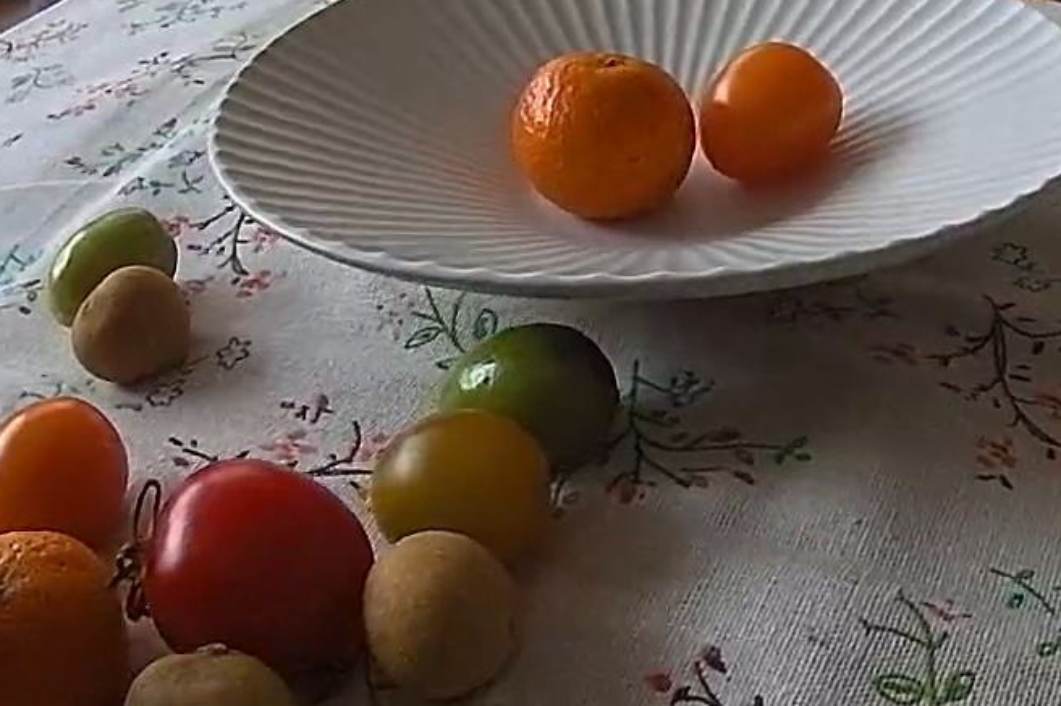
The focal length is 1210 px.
To move the red tomato @ (261, 559) away from the middle of the image, do I slide it right or left? Answer: left
Suppose a caption reads 'the red tomato @ (261, 559) appears on the right side of the green fruit @ (547, 378)'. Is the caption correct? Answer: no
Does dragging the white ribbed bowl @ (359, 138) leftward take it away from the middle of the image? Answer: yes
